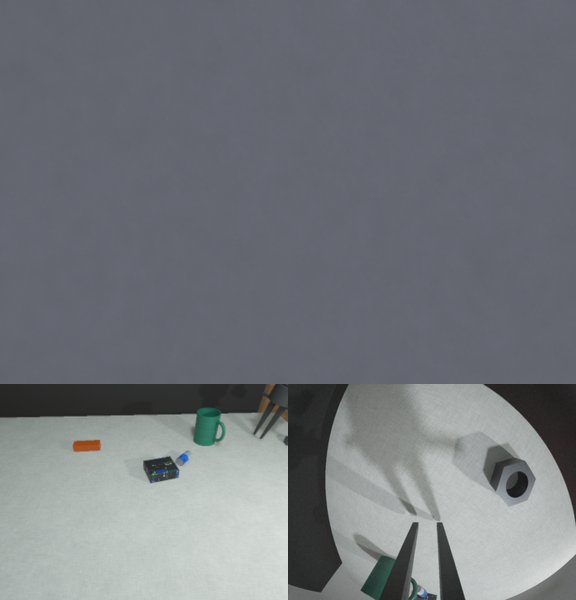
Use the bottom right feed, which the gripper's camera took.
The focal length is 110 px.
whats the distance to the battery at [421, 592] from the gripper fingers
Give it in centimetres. From the fingertips, the distance to the battery at [421, 592] comes to 27.6 centimetres.
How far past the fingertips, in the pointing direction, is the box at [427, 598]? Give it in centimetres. Along the gripper's pointing direction, the box at [427, 598] lies ahead of the fingertips by 3.3 centimetres.
